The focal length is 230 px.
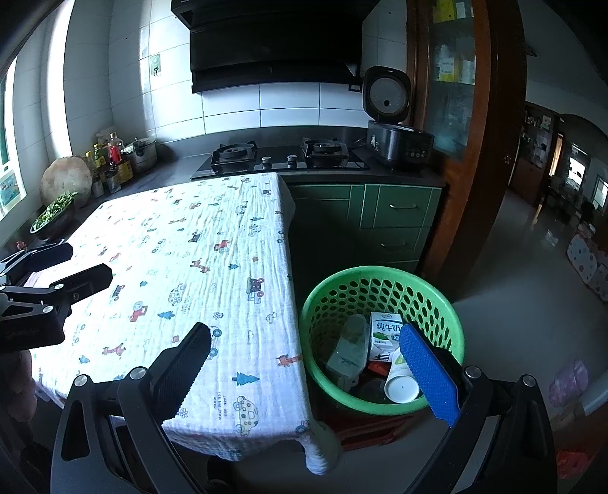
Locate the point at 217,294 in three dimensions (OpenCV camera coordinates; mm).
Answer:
(-135, 57, 353)

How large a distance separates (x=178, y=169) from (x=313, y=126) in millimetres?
757

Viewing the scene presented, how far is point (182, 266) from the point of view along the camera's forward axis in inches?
15.88

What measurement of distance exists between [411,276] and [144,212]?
739 mm

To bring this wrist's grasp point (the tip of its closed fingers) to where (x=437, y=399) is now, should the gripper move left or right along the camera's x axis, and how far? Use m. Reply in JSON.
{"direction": "right", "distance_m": 0.049}

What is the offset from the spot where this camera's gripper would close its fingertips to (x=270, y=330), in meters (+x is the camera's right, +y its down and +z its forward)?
(-0.045, 0.060, 0.174)

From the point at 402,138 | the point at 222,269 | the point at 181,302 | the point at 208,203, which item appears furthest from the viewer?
the point at 402,138

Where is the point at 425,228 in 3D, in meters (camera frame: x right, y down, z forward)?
(0.596, -0.147, 1.026)

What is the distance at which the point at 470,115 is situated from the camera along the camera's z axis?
2.199ft

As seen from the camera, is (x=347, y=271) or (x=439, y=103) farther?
(x=439, y=103)

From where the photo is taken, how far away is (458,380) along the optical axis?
6.1 centimetres

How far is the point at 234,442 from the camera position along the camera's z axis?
21.6 cm

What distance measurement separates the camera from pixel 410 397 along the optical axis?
26.5cm

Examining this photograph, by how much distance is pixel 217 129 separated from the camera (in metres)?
1.114

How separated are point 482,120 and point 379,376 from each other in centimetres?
95.6

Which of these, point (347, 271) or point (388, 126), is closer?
point (347, 271)

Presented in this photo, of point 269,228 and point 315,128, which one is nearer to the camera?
point 269,228

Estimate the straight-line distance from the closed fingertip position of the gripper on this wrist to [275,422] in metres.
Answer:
0.162

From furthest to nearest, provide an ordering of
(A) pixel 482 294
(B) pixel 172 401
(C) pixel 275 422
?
1. (A) pixel 482 294
2. (C) pixel 275 422
3. (B) pixel 172 401

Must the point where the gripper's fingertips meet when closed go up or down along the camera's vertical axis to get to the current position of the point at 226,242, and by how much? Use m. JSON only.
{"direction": "up", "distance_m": 0.071}

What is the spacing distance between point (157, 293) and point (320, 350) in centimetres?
32.6

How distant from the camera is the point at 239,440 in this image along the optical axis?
0.196m

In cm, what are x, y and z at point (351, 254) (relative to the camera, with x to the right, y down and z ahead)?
(22.8, -1.9, 108.5)

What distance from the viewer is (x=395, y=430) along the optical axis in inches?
21.26

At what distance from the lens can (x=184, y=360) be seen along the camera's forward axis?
0.258 feet

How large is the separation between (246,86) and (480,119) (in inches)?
44.39

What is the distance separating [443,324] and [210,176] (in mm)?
893
